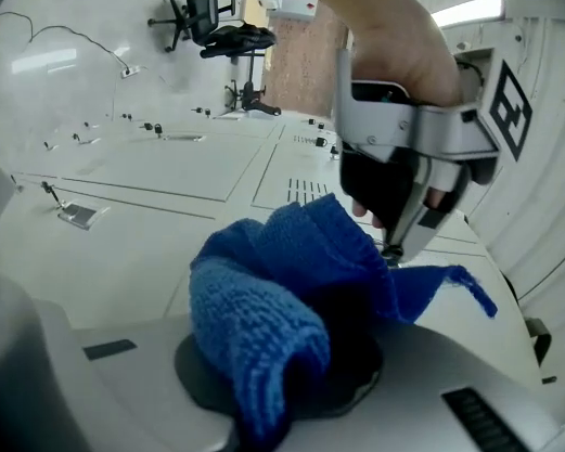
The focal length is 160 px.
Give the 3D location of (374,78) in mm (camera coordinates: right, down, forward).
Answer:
(58, -90, 70)

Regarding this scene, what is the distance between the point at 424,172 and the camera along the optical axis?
0.290 feet

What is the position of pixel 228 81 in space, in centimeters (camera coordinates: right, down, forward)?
(-117.0, -303.3, 264.0)

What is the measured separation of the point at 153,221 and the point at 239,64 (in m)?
4.743

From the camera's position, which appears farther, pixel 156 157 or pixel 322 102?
pixel 322 102

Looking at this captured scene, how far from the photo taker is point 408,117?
70 millimetres

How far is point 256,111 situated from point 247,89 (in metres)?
0.606

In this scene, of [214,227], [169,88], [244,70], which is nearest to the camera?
[214,227]

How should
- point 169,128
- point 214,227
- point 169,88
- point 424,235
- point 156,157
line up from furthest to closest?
point 169,88
point 169,128
point 156,157
point 214,227
point 424,235

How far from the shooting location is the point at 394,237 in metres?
0.123

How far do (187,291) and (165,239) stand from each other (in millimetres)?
62

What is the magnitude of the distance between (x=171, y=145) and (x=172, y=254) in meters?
0.313

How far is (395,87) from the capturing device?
0.070 metres

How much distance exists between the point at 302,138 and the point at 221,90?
3.453 meters

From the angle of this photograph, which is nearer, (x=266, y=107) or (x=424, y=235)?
(x=424, y=235)

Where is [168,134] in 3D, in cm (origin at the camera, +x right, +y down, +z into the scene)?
(-31.8, -24.7, 36.0)

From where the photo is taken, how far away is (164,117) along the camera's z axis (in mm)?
1442

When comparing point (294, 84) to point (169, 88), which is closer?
point (169, 88)

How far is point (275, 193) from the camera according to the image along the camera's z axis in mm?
216

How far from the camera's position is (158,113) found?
4.372 ft

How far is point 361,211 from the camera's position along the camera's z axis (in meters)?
0.158

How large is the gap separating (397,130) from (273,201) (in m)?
0.152

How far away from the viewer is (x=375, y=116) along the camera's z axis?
76 mm
